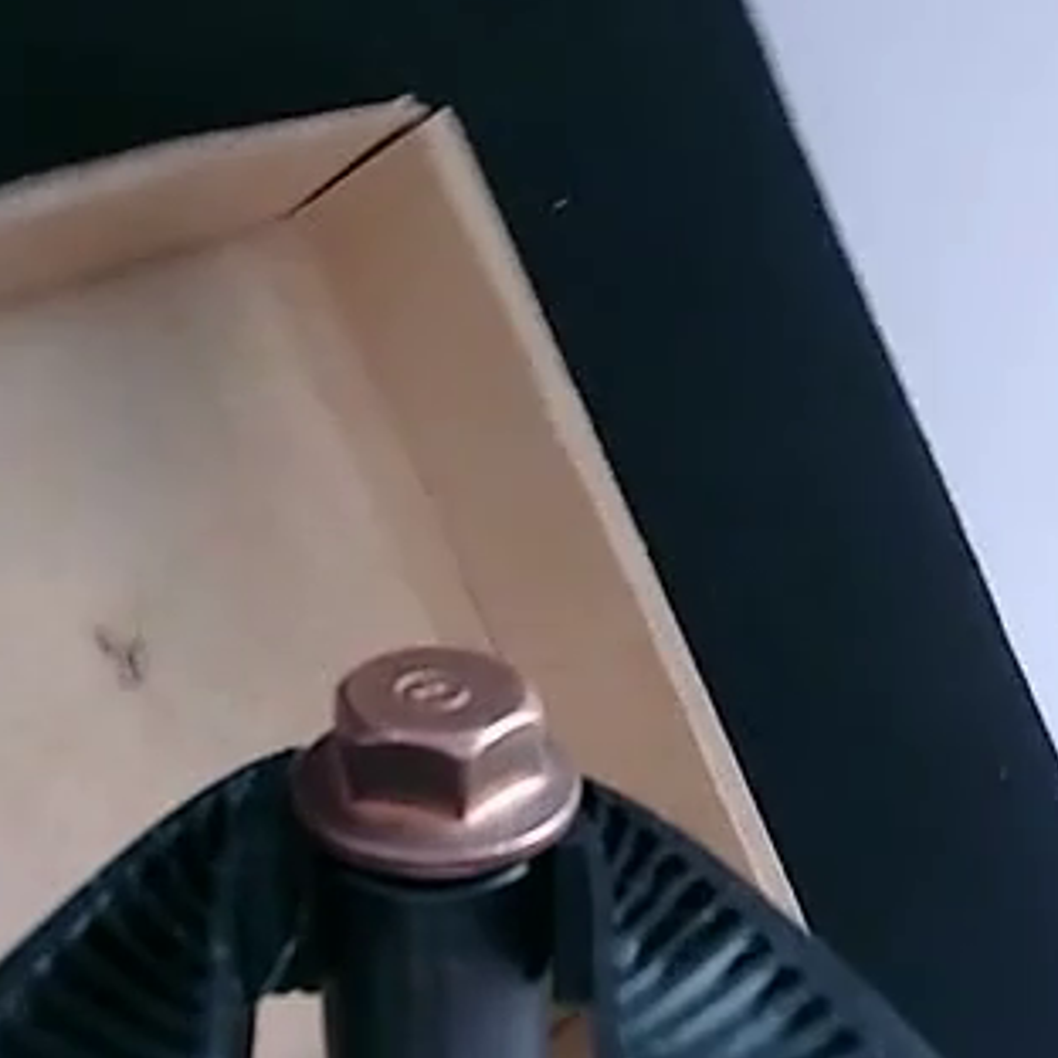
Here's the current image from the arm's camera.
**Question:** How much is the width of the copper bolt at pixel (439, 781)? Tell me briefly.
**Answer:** About 21 mm, judging by the image.

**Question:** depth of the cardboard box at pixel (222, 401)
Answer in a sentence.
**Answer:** It's 250 mm away.

